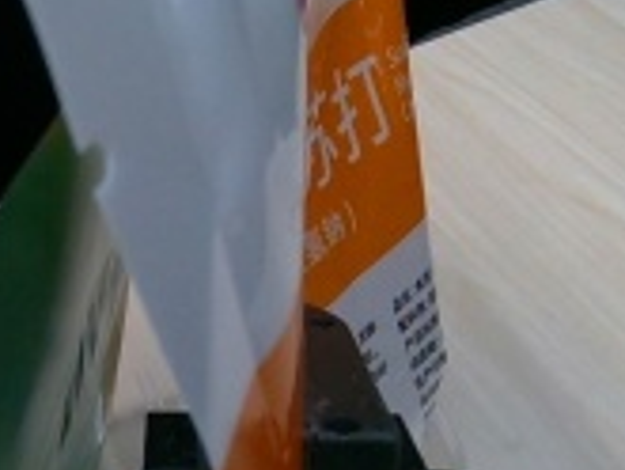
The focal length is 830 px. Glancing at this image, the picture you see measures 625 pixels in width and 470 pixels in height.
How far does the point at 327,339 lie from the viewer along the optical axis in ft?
0.320

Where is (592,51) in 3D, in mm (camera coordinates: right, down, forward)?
(142, -94, 462)

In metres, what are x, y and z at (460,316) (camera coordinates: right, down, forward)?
(0.059, 0.034, 0.348)

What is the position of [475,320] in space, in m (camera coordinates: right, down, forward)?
(0.064, 0.035, 0.346)

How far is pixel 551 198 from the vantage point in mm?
391

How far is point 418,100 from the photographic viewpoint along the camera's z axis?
44.7cm

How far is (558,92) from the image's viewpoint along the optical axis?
442 millimetres

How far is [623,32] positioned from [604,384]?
0.744 feet

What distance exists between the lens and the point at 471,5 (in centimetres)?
122.9

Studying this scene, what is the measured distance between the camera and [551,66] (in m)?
0.457

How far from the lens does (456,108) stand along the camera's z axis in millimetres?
440

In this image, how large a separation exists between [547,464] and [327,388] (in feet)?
0.782

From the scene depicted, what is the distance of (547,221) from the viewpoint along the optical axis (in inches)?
15.00

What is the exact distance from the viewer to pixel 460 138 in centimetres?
42.4

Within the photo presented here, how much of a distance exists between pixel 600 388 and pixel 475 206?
10.4 cm

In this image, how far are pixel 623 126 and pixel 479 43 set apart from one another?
0.314 feet
